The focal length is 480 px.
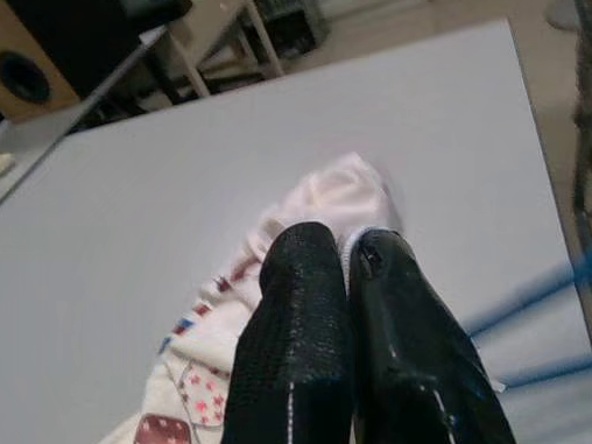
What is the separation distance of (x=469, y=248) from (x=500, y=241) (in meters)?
0.020

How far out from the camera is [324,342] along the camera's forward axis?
0.063 meters

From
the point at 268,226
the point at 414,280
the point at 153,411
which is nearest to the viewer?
the point at 414,280

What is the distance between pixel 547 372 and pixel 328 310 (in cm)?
22.3

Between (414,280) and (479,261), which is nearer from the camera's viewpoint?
(414,280)

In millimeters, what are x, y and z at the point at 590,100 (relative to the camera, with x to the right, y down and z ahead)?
(514, -212, 818)

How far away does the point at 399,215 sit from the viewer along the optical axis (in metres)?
0.365

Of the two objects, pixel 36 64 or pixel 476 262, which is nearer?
pixel 476 262

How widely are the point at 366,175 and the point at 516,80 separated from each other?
0.635 feet

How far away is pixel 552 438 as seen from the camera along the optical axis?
0.730ft

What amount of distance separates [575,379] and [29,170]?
805 millimetres

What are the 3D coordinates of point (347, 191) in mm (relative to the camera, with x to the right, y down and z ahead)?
(39, -23, 364)

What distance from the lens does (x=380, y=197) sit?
13.91 inches

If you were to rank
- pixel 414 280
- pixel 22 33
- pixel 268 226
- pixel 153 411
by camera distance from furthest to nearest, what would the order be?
1. pixel 22 33
2. pixel 268 226
3. pixel 153 411
4. pixel 414 280

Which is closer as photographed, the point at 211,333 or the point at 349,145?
the point at 211,333

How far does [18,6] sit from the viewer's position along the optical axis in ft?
2.675

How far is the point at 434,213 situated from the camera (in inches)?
13.83

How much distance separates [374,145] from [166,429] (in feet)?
0.979

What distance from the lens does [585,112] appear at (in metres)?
0.855

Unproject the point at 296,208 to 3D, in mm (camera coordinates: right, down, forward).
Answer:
(0, -11, 378)

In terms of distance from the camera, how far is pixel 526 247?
0.300 m

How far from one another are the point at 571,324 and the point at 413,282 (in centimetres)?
22.7

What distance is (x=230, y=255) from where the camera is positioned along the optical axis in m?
0.410
